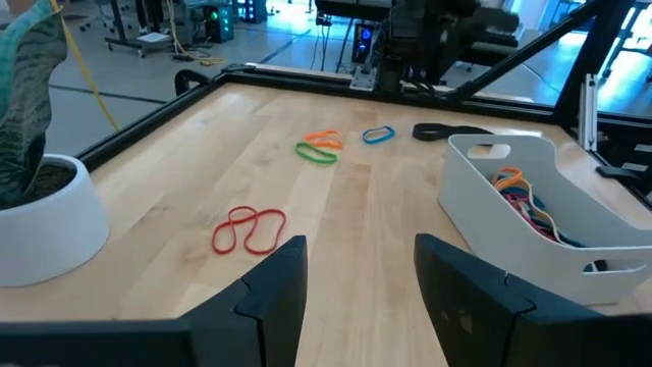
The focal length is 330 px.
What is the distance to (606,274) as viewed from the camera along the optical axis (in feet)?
0.836

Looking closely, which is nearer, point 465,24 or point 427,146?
point 465,24

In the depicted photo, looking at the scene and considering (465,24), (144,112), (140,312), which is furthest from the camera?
(144,112)

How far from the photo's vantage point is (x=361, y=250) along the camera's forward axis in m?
0.333

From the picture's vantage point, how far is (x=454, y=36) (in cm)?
45.2

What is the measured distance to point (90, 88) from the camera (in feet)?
9.153

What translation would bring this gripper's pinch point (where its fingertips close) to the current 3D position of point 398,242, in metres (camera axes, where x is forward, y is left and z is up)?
(0.238, -0.064, -0.039)

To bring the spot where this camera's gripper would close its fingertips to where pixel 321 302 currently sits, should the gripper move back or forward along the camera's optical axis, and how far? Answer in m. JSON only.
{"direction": "forward", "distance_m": 0.169}

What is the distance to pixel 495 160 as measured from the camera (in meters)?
0.403

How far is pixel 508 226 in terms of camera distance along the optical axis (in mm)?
275

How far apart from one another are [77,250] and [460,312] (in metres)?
0.325

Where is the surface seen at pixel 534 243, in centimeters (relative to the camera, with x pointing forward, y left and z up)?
(24.8, -15.6, -4.3)

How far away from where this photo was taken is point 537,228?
326 mm

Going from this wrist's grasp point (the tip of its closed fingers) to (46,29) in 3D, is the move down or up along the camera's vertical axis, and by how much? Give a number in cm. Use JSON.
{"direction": "up", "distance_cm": 11.0}

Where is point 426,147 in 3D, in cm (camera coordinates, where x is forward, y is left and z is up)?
(53.9, -16.0, 6.5)

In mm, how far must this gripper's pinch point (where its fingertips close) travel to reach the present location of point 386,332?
181

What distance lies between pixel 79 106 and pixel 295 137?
8.892 feet

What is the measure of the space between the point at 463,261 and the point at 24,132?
0.302 meters

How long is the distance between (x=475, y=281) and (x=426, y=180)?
397mm

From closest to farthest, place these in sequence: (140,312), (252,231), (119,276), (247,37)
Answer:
(140,312) < (119,276) < (252,231) < (247,37)

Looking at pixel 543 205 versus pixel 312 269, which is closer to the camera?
pixel 312 269

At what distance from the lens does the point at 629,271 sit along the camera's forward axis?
0.846ft

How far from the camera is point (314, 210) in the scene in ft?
1.251

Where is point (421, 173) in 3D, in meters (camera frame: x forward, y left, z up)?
(0.469, -0.131, 0.019)

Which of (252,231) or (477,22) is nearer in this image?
(252,231)

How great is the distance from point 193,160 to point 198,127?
10.4 cm

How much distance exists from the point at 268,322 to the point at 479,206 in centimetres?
30.4
